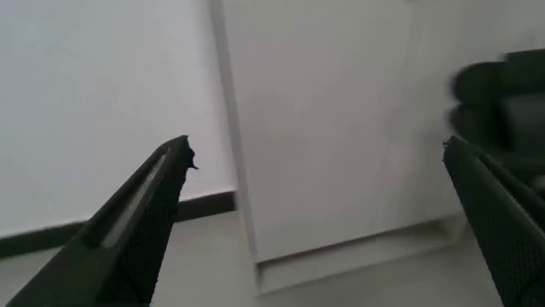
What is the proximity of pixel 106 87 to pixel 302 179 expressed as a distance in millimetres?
357

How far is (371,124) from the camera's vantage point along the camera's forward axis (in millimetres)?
438

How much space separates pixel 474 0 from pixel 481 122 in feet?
0.593

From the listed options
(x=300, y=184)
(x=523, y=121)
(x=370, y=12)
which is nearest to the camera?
(x=523, y=121)

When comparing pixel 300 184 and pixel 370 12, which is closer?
pixel 370 12

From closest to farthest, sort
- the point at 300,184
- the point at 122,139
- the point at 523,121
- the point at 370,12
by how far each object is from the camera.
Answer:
1. the point at 523,121
2. the point at 370,12
3. the point at 300,184
4. the point at 122,139

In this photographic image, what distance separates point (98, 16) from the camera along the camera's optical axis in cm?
50.2

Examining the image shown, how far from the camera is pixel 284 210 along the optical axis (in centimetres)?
50.7

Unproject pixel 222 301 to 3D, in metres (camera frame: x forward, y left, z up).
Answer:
(0.656, 0.098, -0.289)

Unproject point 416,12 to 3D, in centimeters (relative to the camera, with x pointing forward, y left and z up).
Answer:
(35.4, -15.4, 15.1)

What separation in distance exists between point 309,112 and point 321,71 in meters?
0.053

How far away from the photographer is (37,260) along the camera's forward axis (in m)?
0.722

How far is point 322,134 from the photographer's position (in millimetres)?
426

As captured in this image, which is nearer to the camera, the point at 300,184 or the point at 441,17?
the point at 441,17

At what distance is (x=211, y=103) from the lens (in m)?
0.622

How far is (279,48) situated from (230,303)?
1.685ft

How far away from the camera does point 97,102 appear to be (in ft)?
1.888

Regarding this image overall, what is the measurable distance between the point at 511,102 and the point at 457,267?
56.8 cm

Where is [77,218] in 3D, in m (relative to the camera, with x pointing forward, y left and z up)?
(0.709, 0.402, -0.134)

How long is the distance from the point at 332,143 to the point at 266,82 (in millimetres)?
133

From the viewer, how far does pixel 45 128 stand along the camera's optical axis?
1.902 ft

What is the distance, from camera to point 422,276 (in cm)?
67.8

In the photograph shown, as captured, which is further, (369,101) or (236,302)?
(236,302)
